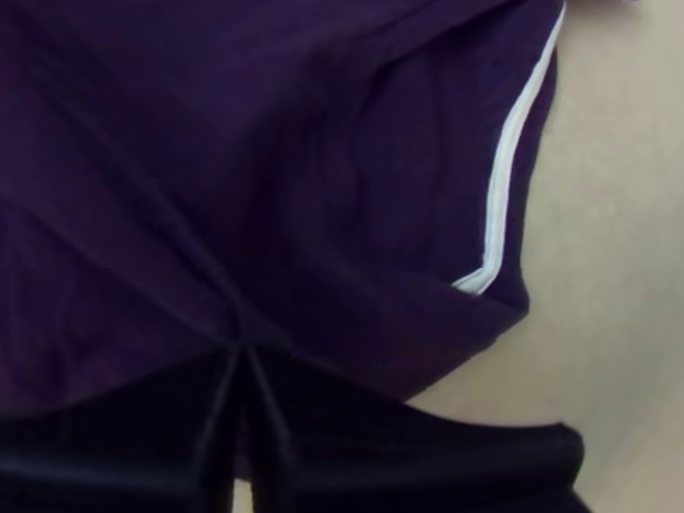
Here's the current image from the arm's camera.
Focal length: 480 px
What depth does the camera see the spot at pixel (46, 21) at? 147 mm, roughly.
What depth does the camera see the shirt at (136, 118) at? 155 mm, roughly.
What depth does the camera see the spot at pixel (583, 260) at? 195 mm, roughly.
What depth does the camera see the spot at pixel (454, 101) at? 173 mm, roughly.
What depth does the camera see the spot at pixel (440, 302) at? 164 mm, roughly.
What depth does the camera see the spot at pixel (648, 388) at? 206 mm, roughly.
